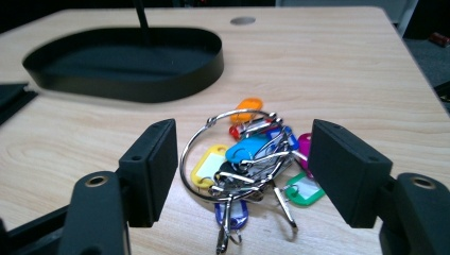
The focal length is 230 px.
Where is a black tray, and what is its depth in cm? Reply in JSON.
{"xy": [100, 63], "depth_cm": 35.4}
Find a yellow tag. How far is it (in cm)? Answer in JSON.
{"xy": [212, 158], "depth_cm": 18.8}
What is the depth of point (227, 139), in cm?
20.9
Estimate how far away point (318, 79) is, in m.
0.270
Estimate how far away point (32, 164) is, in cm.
20.9
